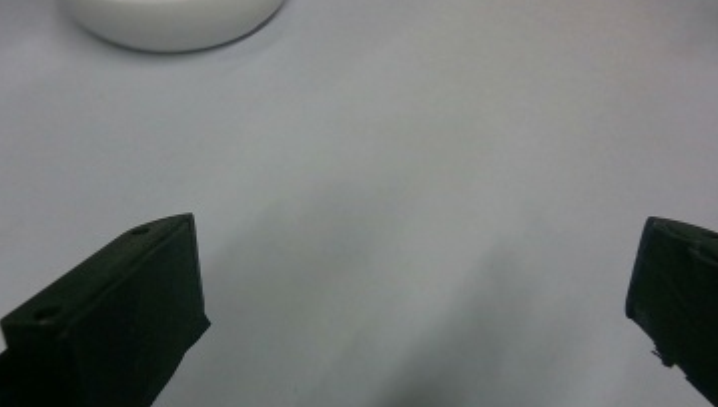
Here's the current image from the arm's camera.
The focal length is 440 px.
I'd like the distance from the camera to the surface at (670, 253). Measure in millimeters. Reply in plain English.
The range from the camera to the surface at (670, 253) is 75 millimeters.
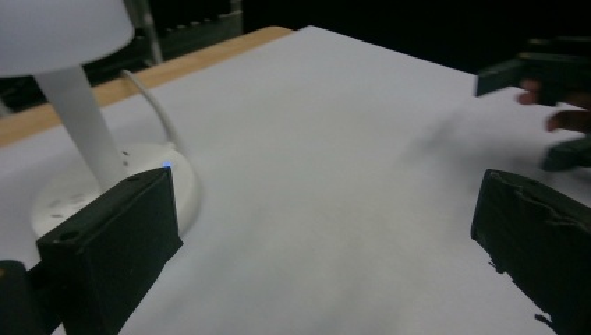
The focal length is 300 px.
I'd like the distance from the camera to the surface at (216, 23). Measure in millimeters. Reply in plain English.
The range from the camera to the surface at (216, 23) is 2191 millimeters.
